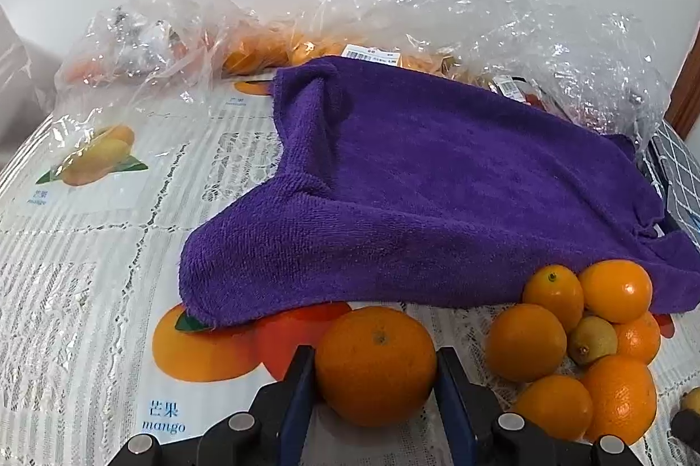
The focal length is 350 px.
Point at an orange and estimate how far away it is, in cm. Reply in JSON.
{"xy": [376, 360], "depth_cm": 10.1}
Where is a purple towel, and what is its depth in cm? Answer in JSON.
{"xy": [416, 187], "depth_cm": 20.8}
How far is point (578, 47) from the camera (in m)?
0.311
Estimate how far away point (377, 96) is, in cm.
27.0
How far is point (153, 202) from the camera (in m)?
0.159
